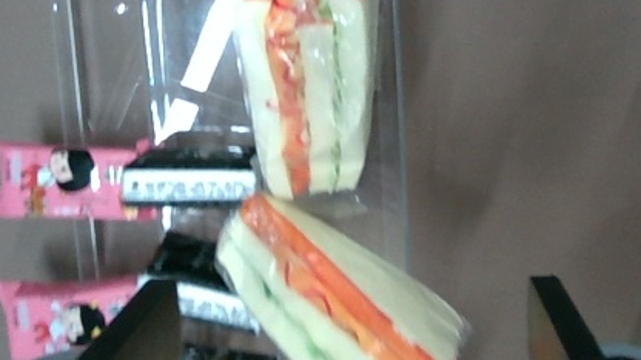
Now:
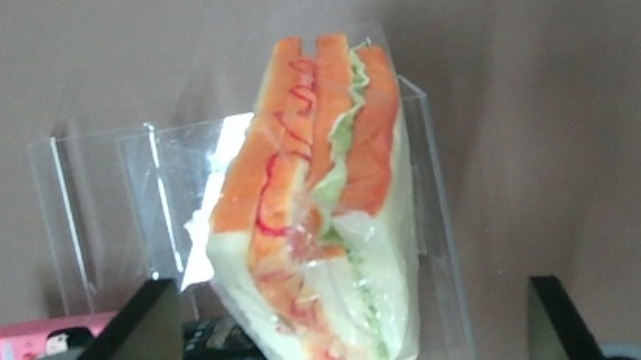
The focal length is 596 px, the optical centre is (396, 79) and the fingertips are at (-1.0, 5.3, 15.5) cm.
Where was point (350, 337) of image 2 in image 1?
[318, 124]
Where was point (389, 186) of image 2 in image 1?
out of view
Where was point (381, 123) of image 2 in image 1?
out of view
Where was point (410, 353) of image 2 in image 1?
[356, 156]
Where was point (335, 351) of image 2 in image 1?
[304, 137]
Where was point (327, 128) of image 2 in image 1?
out of view
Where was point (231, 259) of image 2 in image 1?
[249, 20]
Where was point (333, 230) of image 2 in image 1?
[328, 7]
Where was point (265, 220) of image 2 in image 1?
out of view
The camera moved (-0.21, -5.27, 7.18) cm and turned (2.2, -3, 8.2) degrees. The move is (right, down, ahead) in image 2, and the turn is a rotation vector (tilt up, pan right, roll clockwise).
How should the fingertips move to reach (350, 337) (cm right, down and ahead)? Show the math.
In image 1: (318, 124)
Lens distortion: small
Without the rotation = (318, 124) rotated by (-2.2, 3, -8.2) degrees = (358, 155)
Disparity in y = 155 - 337 = -182 px
Pixels from centre = 155 - 79 = 76 px
Depth = (focal length * move down - pixels from centre * move ahead) / disparity = (596 * (-5.27) - 76 * 7.18) / (-182) = (-3140.92 - 545.68) / (-182) = -3686.6 / (-182) = 20.3 cm
Right of the camera = (x - centre x) * depth / focal length = (350 - 396) * 20.3 / 596 = -1.6 cm
Down from the camera = (y - centre y) * depth / focal length = (337 - 79) * 20.3 / 596 = 8.8 cm
From the fingertips = (right, down, depth) - fingertips = (-1.6, 8.8, 20.3) - (-1.0, 5.3, 15.5) = (-0.6, 3.5, 4.8) cm
Would closing now pinch that exact spot? no
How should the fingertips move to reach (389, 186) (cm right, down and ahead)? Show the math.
In image 1: out of view, so can't triangulate
Depth ~ 16.6 cm
Right of the camera = (x - centre x) * depth / focal length = (389 - 396) * 16.6 / 596 = -0.2 cm
Down from the camera = (y - centre y) * depth / focal length = (186 - 79) * 16.6 / 596 = 3.0 cm
From the fingertips = (right, down, depth) - fingertips = (-0.2, 3.0, 16.6) - (-1.0, 5.3, 15.5) = (0.8, -2.3, 1.1) cm
Would closing now pinch that exact spot? no
